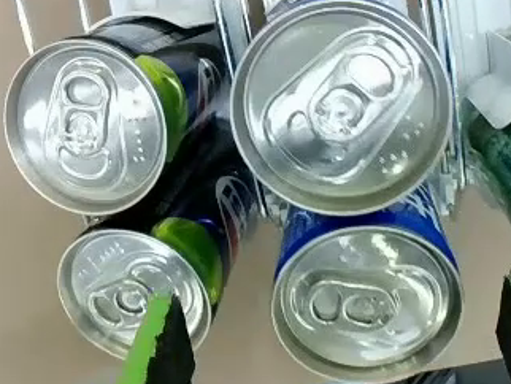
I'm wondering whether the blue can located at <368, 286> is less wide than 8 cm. Yep
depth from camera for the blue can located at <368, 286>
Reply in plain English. The distance between the lens and the blue can located at <368, 286> is 14.4 cm.
